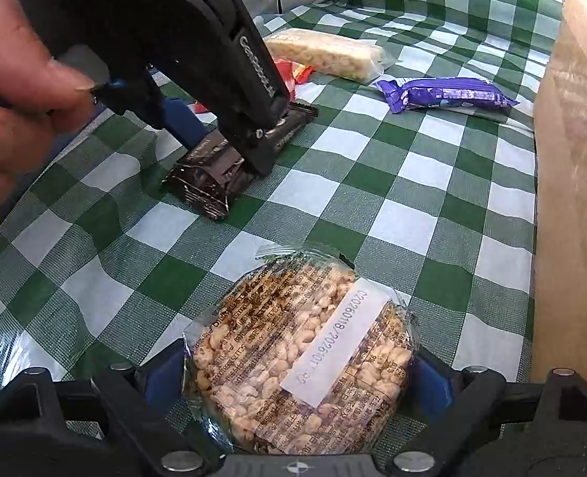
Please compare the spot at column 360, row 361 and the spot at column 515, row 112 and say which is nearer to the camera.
The spot at column 360, row 361.
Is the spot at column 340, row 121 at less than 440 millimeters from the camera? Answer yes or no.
Yes.
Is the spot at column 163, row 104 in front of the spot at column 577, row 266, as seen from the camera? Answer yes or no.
No.
